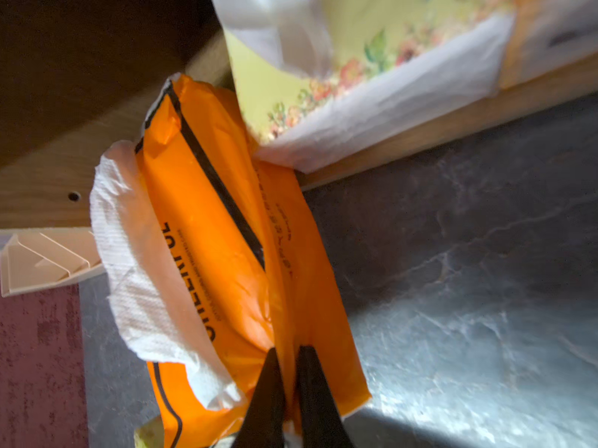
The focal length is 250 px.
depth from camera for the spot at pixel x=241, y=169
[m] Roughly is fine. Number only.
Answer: 0.10
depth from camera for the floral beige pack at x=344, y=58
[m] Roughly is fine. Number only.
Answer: 0.08
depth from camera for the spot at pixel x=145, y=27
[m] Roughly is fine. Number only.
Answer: 0.19
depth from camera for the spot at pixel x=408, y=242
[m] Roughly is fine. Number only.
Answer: 0.14
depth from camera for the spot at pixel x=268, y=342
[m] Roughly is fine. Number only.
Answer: 0.09
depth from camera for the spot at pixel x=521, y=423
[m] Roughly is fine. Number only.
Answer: 0.11
